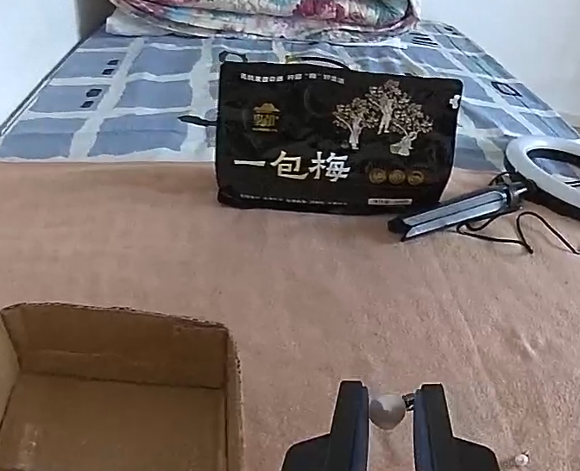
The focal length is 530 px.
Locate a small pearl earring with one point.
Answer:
[387,411]

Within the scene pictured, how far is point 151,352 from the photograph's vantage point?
0.337 metres

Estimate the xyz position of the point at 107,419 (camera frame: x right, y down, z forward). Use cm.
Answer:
(-12.4, 11.7, 32.2)

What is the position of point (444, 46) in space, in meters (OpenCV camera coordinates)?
(0.400, -0.517, 1.326)

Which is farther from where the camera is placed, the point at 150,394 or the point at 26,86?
the point at 26,86

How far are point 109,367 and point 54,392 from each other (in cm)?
4.5

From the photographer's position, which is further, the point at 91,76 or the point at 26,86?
the point at 91,76

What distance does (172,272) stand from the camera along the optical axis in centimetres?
45.6

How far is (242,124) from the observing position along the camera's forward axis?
50.2 centimetres

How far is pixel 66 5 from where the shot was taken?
957mm

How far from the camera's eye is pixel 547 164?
756mm

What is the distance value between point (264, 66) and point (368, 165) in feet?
0.471

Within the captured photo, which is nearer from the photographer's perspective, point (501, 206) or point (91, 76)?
point (501, 206)

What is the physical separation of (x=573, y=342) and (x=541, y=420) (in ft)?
0.351

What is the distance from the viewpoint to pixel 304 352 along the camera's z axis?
15.64 inches

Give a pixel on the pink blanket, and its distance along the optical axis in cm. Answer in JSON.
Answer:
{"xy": [472, 307], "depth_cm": 45.4}

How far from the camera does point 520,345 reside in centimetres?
41.6

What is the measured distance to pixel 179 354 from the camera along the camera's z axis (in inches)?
13.23

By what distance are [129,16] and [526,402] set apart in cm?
106.9
